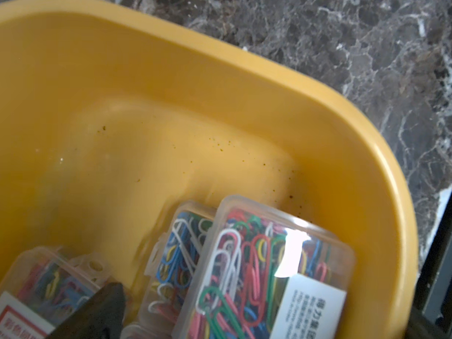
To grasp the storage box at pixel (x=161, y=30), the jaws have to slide left.
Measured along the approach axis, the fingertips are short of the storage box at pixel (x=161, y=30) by 2.5 centimetres.
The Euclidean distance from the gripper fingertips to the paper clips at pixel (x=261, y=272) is 1.7 centimetres.
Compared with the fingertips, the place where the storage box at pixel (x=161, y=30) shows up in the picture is higher.
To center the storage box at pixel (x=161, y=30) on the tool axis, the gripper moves 2.6 centimetres left and 8.5 centimetres up.
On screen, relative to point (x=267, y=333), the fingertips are higher.
